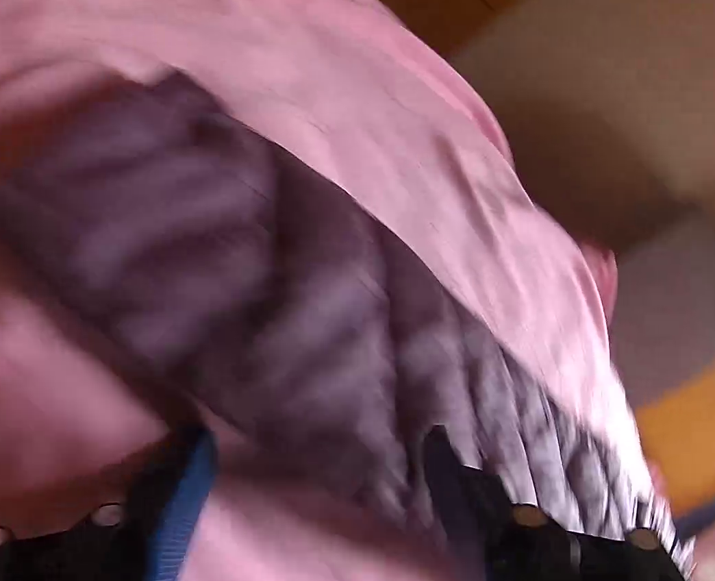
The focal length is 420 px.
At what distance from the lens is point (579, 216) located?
3.760ft

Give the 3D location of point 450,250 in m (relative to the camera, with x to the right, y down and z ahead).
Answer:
(0.061, -0.027, 0.273)

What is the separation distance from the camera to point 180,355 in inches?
4.28

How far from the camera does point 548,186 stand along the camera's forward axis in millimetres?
1185

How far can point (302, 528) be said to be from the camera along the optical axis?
12.1 centimetres

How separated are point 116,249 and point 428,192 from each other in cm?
22.9

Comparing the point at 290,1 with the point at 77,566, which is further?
the point at 290,1

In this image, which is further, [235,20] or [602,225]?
[602,225]

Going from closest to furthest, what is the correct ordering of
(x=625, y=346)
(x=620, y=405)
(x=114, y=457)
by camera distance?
(x=114, y=457), (x=620, y=405), (x=625, y=346)

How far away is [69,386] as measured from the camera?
0.09 metres

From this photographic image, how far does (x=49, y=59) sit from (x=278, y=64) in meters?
0.15

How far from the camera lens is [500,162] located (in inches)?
17.51

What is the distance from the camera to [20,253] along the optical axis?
0.310 ft

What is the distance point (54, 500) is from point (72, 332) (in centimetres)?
4.8

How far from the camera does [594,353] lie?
37.9cm

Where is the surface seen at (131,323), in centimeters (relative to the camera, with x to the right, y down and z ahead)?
(-6.1, 0.8, 10.3)

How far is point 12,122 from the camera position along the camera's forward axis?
11.0 centimetres

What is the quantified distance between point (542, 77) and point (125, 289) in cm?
138.4

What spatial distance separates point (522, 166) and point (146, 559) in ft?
4.47

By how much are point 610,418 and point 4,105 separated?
48.6 centimetres

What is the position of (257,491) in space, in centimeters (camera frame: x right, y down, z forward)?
(-3.0, 6.2, 11.8)

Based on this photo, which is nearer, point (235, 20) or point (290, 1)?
point (235, 20)

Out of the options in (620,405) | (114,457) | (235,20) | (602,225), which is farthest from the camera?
(602,225)
